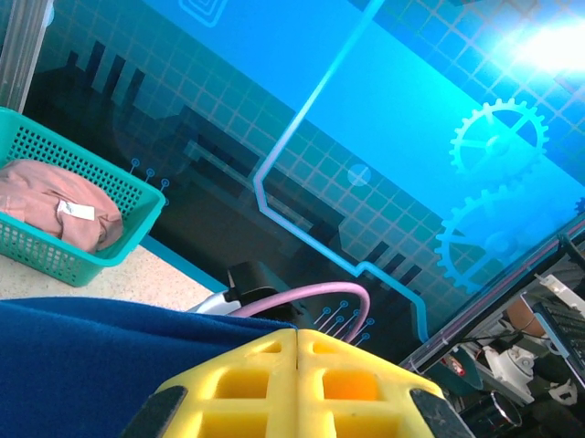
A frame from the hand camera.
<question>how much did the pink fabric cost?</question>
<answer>i can't tell its price from the photo.</answer>
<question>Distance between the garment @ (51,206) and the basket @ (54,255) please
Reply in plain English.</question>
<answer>The 3D distance between the garment @ (51,206) and the basket @ (54,255) comes to 4.4 inches.</answer>
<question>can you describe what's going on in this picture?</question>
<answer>a yellow gripper is pointed at a pale tabletop with a dark blue cloth and a green basket holding a pinkish piece of fabric. behind it is a blue backdrop printed with gears, circuit lines and a grid. on the right there's a cluttered area with assorted gear.</answer>
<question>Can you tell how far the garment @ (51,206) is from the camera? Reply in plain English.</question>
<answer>The picture puts the garment @ (51,206) at a depth of 23.7 inches.</answer>
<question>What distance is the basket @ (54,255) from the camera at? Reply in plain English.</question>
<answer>The picture puts the basket @ (54,255) at a depth of 21.1 inches.</answer>
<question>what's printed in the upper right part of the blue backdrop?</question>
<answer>light blue gear shapes over a grid</answer>
